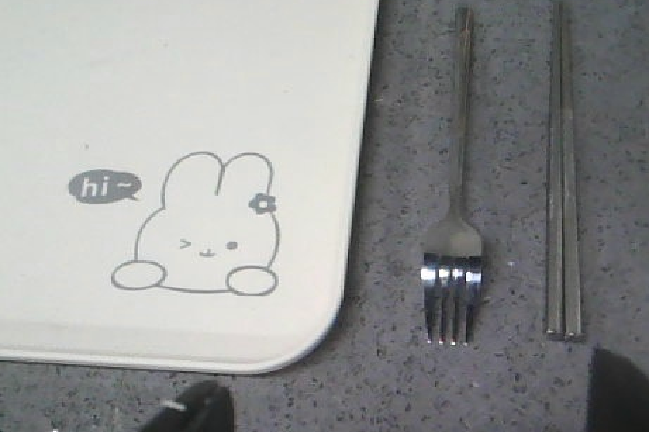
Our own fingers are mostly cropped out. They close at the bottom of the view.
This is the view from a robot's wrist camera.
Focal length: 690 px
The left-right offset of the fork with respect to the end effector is 0.017 m right.
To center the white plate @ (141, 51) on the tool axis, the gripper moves 0.134 m left and 0.035 m up.
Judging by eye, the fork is 0.283 m from the camera.
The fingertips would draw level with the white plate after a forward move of 0.259 m.
